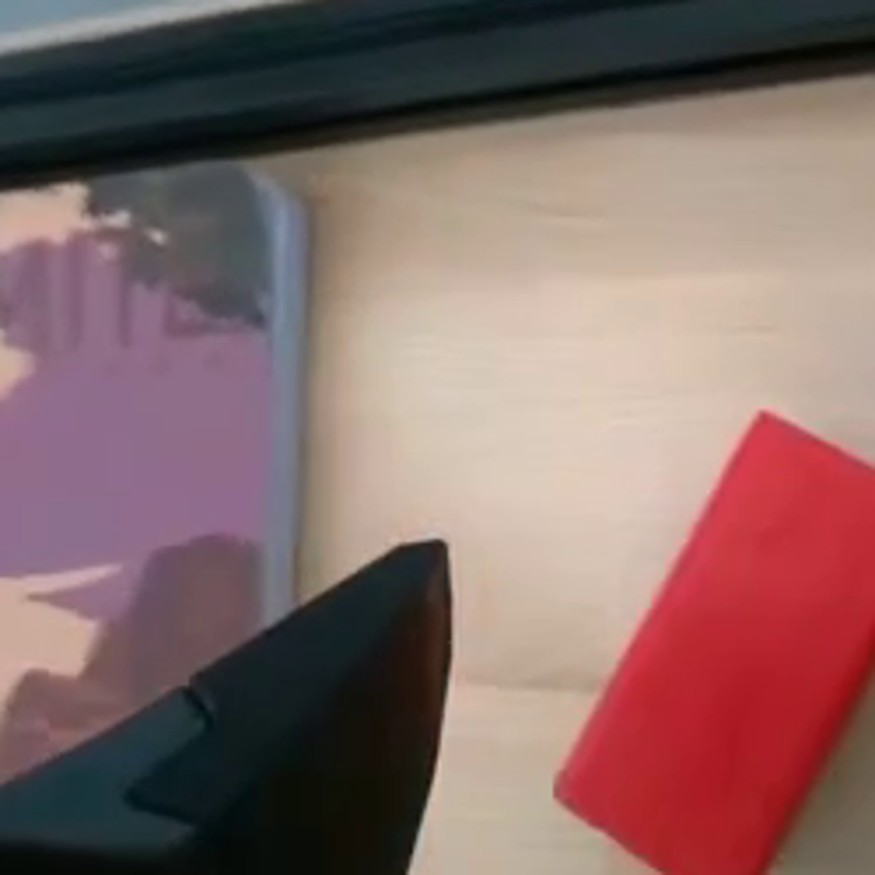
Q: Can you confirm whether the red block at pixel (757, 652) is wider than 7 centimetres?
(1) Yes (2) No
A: 2
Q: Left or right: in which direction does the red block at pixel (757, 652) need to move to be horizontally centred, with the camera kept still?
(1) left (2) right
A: 1
